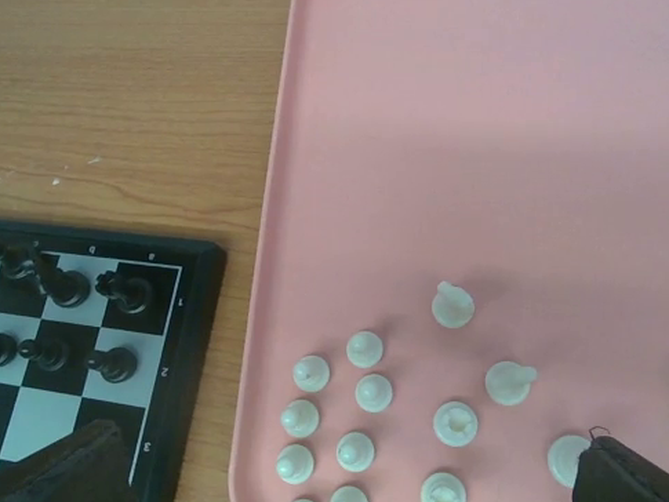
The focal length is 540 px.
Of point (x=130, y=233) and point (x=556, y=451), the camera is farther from point (x=130, y=233).
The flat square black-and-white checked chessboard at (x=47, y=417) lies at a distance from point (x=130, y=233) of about 9 cm.
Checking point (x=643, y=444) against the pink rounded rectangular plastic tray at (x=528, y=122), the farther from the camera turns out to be the pink rounded rectangular plastic tray at (x=528, y=122).
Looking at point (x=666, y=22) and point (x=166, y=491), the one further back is point (x=666, y=22).
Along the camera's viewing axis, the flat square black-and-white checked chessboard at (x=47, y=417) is 24 cm out.
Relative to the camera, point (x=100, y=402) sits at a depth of 24 cm.
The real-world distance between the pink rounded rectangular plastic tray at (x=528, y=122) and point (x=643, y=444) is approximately 15 cm.
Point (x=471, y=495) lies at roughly 21 cm from the camera.
